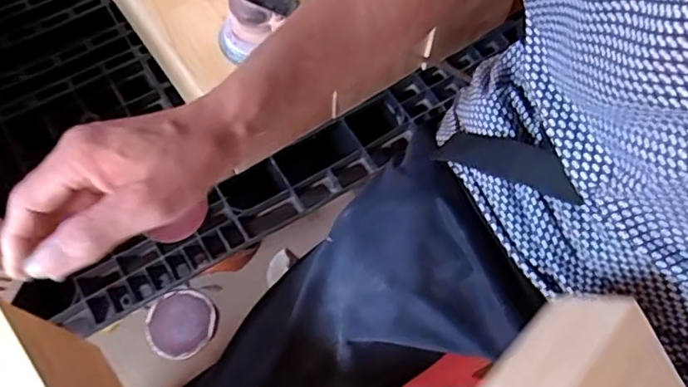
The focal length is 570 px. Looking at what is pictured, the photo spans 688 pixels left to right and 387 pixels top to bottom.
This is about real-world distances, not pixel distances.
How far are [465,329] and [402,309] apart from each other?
5.6 cm

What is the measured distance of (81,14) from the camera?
107.1cm

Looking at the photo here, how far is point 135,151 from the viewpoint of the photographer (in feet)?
1.060

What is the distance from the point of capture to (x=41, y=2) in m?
1.089

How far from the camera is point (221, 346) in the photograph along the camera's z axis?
99.5 cm

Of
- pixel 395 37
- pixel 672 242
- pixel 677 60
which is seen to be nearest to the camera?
pixel 677 60

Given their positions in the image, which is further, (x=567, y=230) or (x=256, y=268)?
(x=256, y=268)

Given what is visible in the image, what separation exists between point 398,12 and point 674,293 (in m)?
0.271

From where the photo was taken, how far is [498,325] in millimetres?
450

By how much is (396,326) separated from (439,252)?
0.226ft

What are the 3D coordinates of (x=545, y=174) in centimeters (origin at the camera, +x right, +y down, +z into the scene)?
(14.6, -1.4, 41.7)

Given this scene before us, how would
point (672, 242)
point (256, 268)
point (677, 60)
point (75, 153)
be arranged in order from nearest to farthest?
1. point (677, 60)
2. point (75, 153)
3. point (672, 242)
4. point (256, 268)

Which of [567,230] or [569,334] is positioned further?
[567,230]

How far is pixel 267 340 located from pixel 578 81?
316 mm

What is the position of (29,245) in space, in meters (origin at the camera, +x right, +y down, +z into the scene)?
(-0.186, 0.031, 0.339)

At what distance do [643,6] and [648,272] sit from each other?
0.202m

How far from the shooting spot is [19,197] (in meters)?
0.330

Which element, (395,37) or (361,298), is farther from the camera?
(361,298)

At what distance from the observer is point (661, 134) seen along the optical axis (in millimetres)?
306

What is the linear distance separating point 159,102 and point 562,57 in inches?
32.30

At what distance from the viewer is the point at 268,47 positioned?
375 mm

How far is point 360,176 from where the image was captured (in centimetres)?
101.2

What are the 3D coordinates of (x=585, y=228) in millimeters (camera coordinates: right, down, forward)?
(175, 26, 417)
